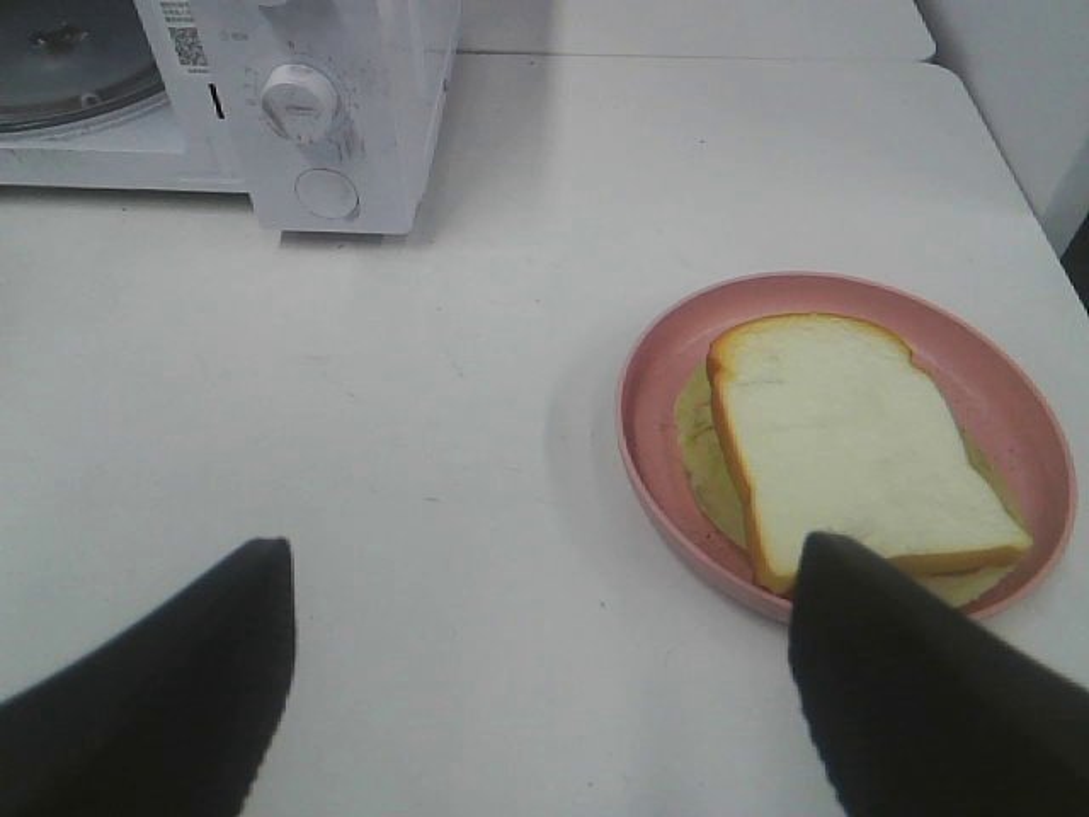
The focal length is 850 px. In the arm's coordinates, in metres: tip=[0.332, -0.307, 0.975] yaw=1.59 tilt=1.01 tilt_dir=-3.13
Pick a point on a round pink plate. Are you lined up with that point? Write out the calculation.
Round pink plate: at (647, 434)
Spot straight below the gripper: below the picture
Gap right in the picture ~ 0.061 m
Gap up in the picture ~ 0.185 m
Picture right, in the arm's axes = (cos(yaw), sin(yaw)) = (cos(1.59), sin(1.59)) = (-0.019, 1.000)
Picture up, in the arm's axes = (-sin(yaw), cos(yaw)) = (-1.000, -0.019)
Move = gap right * picture right + gap up * picture up = 0.061 * (-0.019, 1.000) + 0.185 * (-1.000, -0.019) = (-0.186, 0.057) m
Goal = tip + move = (0.332, -0.307) + (-0.186, 0.057) = (0.146, -0.250) m
Distance to move = sqrt((-0.186)**2 + 0.057**2) = 0.195 m
Lined up (within 0.02 m)? 0.195 >= 0.02, so no
